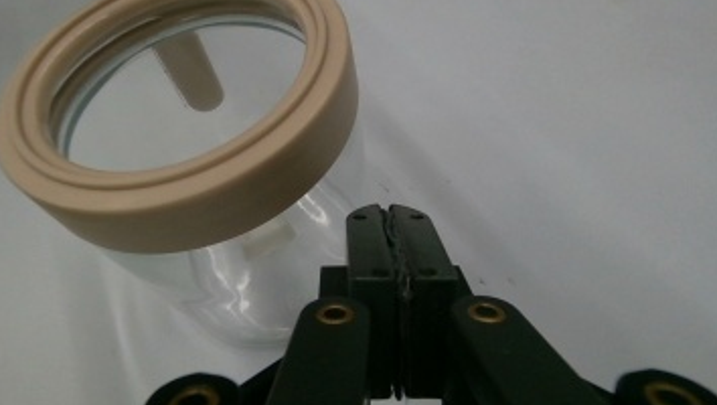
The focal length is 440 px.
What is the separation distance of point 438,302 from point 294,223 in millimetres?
109

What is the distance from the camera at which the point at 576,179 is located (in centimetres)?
17.8

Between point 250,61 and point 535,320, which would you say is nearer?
point 535,320

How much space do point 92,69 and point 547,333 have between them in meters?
0.158

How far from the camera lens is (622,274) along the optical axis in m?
0.156

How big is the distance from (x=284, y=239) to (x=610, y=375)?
121 mm

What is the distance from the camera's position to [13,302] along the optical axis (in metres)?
0.172

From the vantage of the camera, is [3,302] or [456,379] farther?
[3,302]

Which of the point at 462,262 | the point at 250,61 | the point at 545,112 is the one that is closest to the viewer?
the point at 462,262

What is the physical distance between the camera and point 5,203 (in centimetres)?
19.9

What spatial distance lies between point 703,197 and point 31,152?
21.3 cm

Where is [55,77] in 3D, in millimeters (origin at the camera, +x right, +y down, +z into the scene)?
(-73, -30, 104)

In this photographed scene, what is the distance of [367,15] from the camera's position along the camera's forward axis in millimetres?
245

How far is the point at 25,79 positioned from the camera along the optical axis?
0.098 m

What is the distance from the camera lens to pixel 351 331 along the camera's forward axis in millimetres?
66

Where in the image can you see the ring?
[183,110]

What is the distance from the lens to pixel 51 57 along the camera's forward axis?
10.4 cm

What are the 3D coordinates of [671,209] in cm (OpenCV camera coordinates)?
(11.8, 0.3, 16.8)
